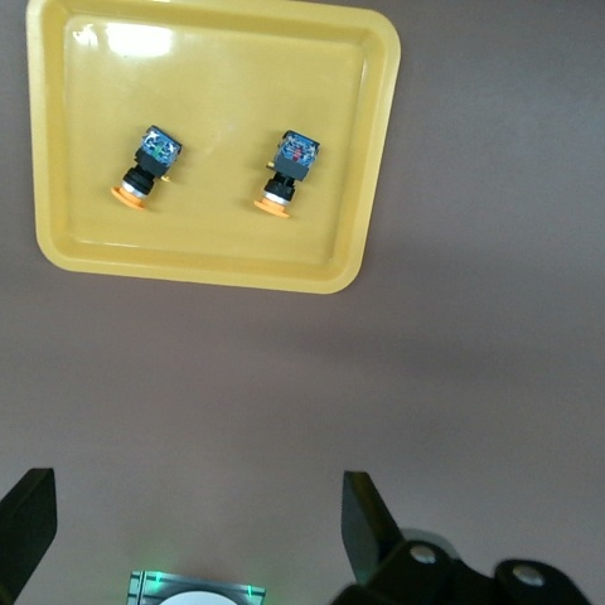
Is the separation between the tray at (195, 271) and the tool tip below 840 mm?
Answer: Yes
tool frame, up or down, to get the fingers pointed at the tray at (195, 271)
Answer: Up
